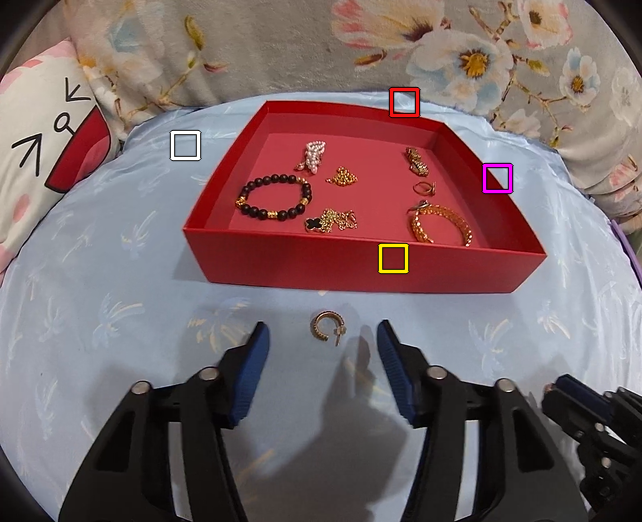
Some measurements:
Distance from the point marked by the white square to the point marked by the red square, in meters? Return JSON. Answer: {"answer_m": 0.359}
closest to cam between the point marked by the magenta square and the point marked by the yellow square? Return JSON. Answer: {"answer": "point marked by the yellow square"}
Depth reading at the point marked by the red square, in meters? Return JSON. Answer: {"answer_m": 0.353}
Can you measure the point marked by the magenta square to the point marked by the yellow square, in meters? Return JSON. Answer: {"answer_m": 0.286}
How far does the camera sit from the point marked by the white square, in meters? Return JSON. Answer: {"answer_m": 0.259}
